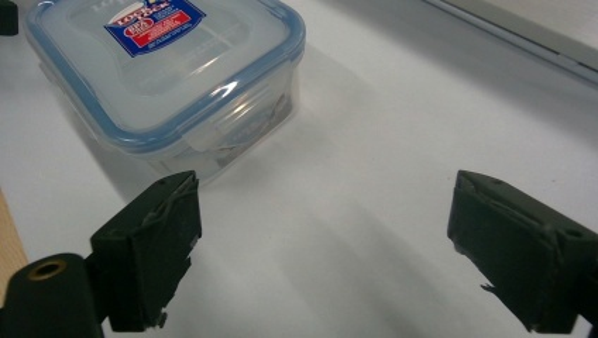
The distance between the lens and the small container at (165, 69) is 120 mm.
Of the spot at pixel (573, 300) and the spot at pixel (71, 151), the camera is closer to the spot at pixel (573, 300).
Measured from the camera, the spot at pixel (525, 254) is 67 mm away.
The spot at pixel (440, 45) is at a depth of 185 mm.
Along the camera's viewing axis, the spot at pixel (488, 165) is 145 mm out.
